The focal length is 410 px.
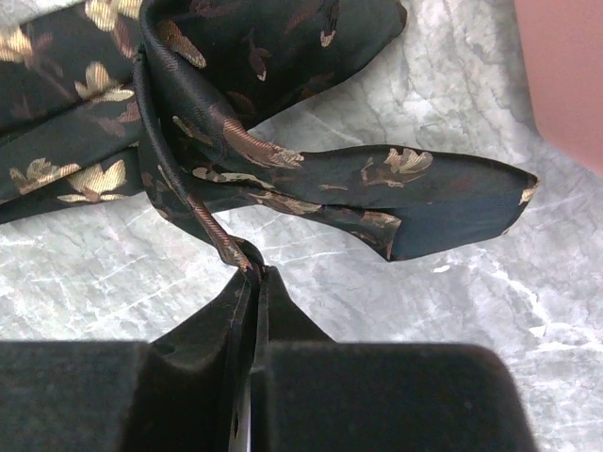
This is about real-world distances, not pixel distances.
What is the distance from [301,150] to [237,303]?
0.356ft

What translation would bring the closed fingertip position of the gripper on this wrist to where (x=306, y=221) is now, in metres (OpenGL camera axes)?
(0.018, 0.020, -0.062)

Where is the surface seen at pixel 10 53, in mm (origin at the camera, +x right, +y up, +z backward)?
(-119, 71, -158)

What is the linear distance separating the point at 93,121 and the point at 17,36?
0.043 m

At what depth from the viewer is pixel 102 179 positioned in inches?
7.00

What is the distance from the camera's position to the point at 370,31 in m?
0.164

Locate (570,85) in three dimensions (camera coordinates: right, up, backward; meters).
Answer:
(0.091, 0.048, -0.144)

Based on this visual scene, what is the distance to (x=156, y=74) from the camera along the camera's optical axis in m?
0.136

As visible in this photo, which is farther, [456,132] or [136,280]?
[136,280]

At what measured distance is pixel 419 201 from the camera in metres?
0.159

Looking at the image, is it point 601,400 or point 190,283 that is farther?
point 601,400

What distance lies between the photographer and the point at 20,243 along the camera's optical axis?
212 millimetres

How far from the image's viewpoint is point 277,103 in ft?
0.569

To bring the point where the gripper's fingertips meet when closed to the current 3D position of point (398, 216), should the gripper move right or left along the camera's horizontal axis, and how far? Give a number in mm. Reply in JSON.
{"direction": "right", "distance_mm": 54}

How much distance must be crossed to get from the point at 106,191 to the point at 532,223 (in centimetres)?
20.9

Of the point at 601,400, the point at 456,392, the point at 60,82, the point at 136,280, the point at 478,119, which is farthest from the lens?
the point at 601,400

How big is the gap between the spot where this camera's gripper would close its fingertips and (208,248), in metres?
0.076

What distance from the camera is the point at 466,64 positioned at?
18.0cm

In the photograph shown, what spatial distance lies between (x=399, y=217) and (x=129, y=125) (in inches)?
4.67

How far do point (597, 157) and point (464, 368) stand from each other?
14.5cm

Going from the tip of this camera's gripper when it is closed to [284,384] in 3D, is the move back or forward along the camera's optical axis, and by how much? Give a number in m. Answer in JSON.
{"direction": "back", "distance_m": 0.117}

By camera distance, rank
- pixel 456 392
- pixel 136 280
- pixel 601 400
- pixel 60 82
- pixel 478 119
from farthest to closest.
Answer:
pixel 601 400 > pixel 136 280 > pixel 478 119 > pixel 60 82 > pixel 456 392

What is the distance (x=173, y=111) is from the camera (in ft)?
0.472

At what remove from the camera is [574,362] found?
0.256 m

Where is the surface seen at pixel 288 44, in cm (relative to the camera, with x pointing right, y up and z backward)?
(-0.5, 7.0, -15.8)

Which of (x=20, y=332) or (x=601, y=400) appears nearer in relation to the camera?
(x=20, y=332)

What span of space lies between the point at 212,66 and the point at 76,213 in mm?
112
